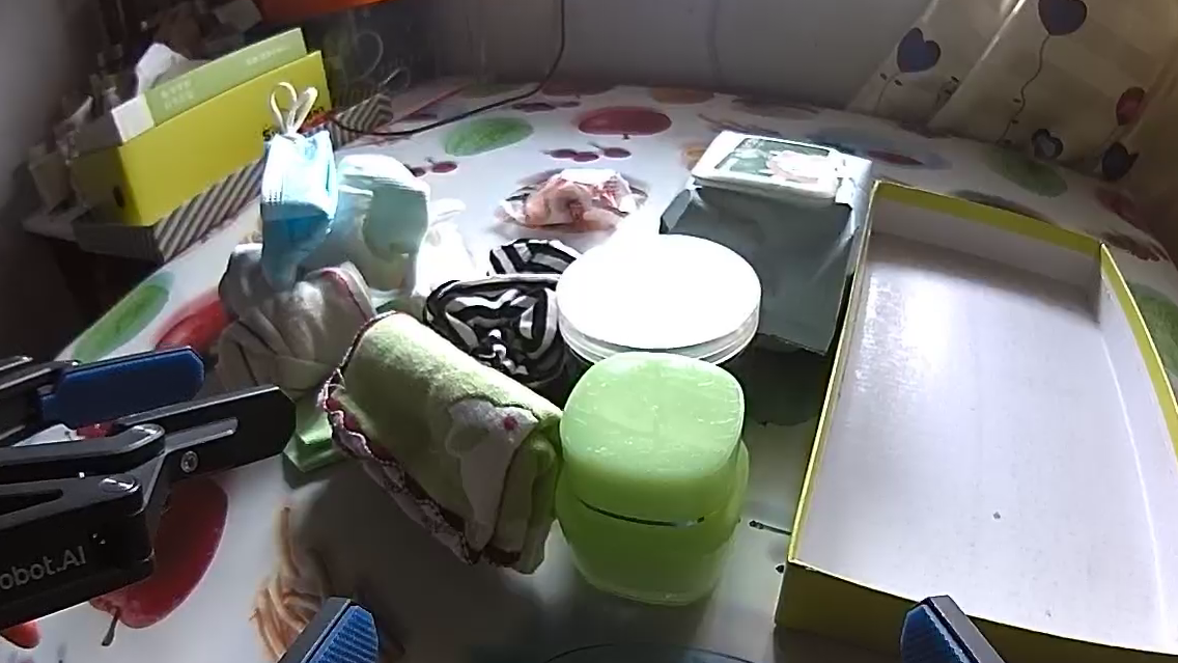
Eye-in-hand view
Query: Using a heat-style depth colormap where near is light and far is dark, would the wipes pack or the green plastic jar be the darker patch? Select the wipes pack or the green plastic jar.
1) the wipes pack 2) the green plastic jar
Result: 1)
Query: To increase the gap between the blue face mask and the wipes pack by moving only the blue face mask, do I sweep it right or left in the image?
1) right 2) left
Result: 2)
Query: Is it false that the blue face mask sits right of the photo's centre?
1) yes 2) no
Result: 1)
